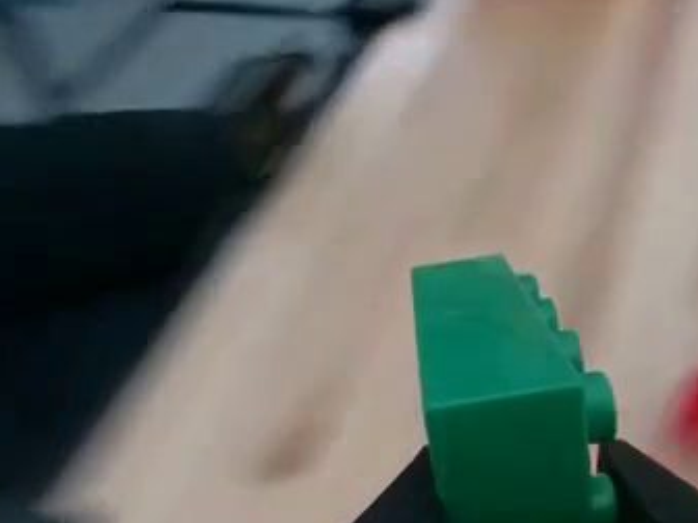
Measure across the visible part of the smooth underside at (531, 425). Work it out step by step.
Actual span: about 2.5 cm
Edge pixels: (429, 441), (616, 413)
Span in the image = sqrt((616 - 429)^2 + (441 - 413)^2) = 189 px
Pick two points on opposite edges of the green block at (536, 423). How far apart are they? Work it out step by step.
Actual span: about 2.5 cm
Edge pixels: (429, 441), (616, 411)
Span in the image = sqrt((616 - 429)^2 + (441 - 411)^2) = 189 px
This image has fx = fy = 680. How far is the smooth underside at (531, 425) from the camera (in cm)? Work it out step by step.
Distance = focal length * actual span / span in the image = 680 * 2.5 / 189 = 9.0 cm
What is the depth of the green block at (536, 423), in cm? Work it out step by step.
Distance = focal length * actual span / span in the image = 680 * 2.5 / 189 = 9.0 cm
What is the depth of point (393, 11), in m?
0.448
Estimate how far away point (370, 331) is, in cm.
29.9
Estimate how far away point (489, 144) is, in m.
0.361
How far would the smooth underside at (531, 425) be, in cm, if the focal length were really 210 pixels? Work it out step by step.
Distance = focal length * actual span / span in the image = 210 * 2.5 / 189 = 2.8 cm
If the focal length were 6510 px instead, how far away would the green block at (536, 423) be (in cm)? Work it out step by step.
Distance = focal length * actual span / span in the image = 6510 * 2.5 / 189 = 86.1 cm
